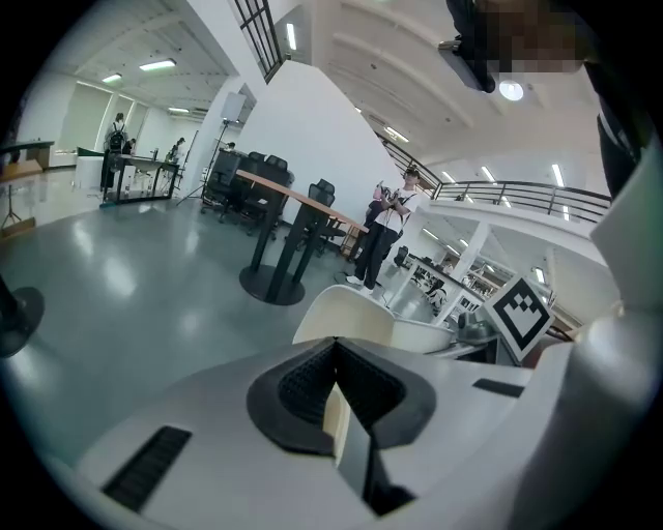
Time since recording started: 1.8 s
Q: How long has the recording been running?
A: The recording has been running for 1.8 seconds.
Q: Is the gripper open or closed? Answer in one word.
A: Open
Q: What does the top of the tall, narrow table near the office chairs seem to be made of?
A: It seems to be made of wood.
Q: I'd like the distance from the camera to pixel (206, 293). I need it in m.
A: 0.82
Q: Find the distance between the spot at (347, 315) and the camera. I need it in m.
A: 0.30
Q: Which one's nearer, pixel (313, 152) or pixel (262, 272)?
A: pixel (262, 272)
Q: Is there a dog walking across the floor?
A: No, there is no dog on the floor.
